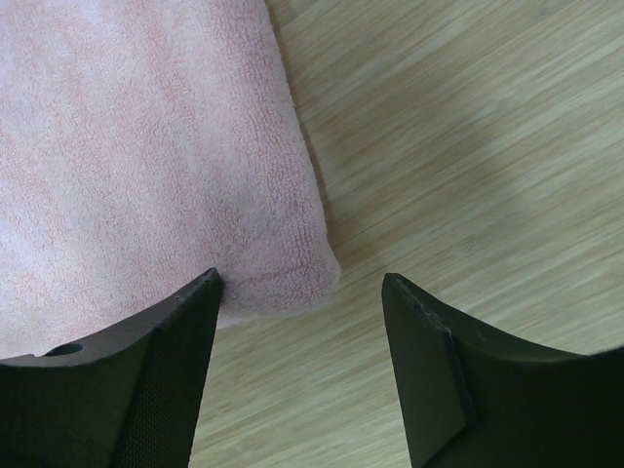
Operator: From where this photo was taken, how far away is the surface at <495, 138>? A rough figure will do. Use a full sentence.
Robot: The image puts the surface at <495, 138> at a depth of 143 millimetres.
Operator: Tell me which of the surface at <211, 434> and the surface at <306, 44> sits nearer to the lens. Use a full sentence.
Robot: In the comparison between the surface at <211, 434> and the surface at <306, 44>, the closer to the camera is the surface at <306, 44>.
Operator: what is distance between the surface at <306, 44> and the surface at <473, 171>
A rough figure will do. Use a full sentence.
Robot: The distance from the surface at <306, 44> to the surface at <473, 171> is 81 millimetres.
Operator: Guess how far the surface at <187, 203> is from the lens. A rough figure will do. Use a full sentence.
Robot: From the viewpoint of this photo, the surface at <187, 203> is 152 millimetres away.
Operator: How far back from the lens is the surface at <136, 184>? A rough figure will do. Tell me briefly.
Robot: The surface at <136, 184> is at a depth of 154 millimetres.
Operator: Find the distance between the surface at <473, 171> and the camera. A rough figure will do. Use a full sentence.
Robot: From where the picture was taken, the surface at <473, 171> is about 146 millimetres away.
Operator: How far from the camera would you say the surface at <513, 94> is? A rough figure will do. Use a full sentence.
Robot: The surface at <513, 94> has a depth from the camera of 139 millimetres.
